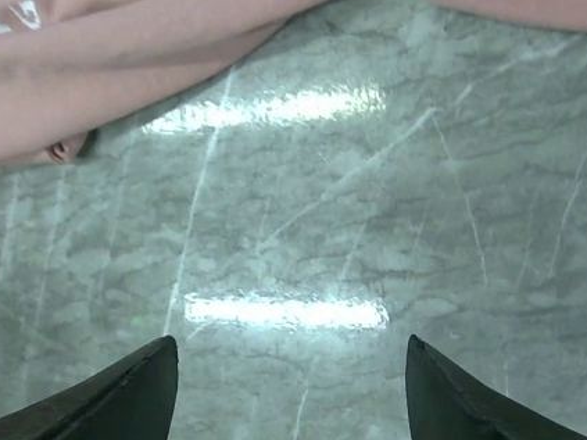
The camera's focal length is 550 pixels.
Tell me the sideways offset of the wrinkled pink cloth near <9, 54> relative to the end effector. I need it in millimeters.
Approximately 123 millimeters left.
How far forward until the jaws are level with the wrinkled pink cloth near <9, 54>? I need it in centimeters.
Roughly 13.9 centimeters.
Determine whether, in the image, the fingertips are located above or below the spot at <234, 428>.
In the image, the fingertips are above the spot at <234, 428>.
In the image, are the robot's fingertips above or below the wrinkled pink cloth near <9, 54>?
The robot's fingertips appear below the wrinkled pink cloth near <9, 54> in the image.
